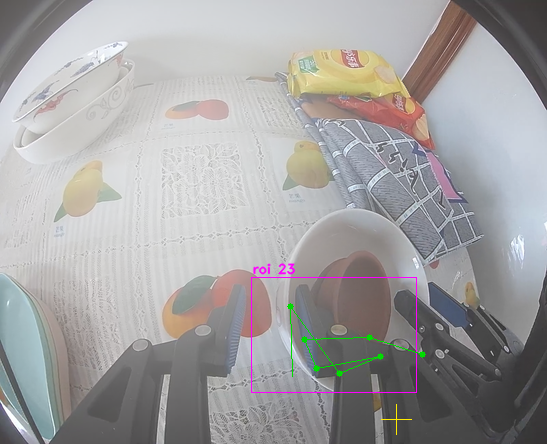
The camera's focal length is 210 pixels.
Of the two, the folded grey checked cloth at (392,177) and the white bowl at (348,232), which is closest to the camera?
The white bowl
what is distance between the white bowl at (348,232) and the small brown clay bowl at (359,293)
Roughly 4.4 cm
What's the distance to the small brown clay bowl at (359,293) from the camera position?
Roughly 13.2 cm
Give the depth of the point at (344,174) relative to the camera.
Roughly 19.7 cm
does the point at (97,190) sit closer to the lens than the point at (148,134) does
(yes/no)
Yes
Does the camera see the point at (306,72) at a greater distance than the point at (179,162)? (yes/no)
Yes
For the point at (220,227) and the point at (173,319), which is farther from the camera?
The point at (220,227)
